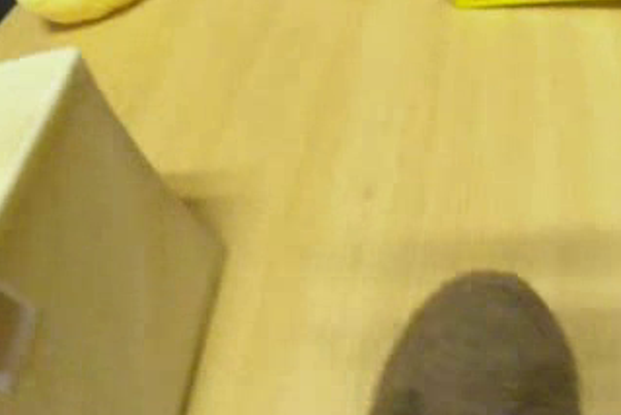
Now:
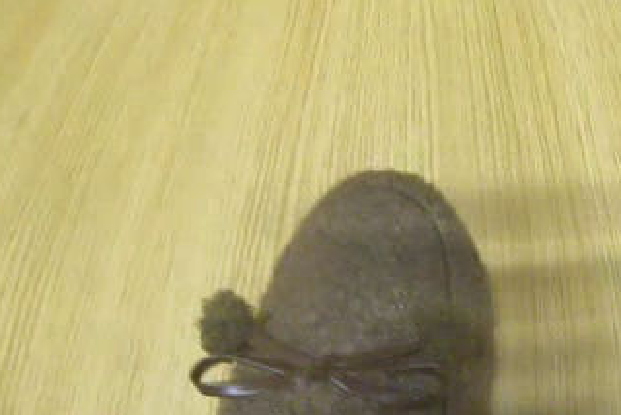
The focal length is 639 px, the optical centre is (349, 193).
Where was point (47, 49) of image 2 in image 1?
[367, 111]
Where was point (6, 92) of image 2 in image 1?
[332, 157]
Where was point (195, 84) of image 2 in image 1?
[565, 164]
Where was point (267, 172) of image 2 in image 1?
out of view
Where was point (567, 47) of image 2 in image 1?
out of view
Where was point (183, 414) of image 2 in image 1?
out of view
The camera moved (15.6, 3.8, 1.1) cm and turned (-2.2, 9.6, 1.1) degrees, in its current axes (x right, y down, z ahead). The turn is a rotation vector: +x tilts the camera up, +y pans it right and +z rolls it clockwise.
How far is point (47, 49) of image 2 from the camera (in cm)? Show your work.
In image 1: (367, 111)
Lens distortion: too large to triangulate
Depth ≈ 41.1 cm
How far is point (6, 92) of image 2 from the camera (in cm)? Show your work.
In image 1: (332, 157)
Lens distortion: too large to triangulate
Depth ≈ 39.0 cm
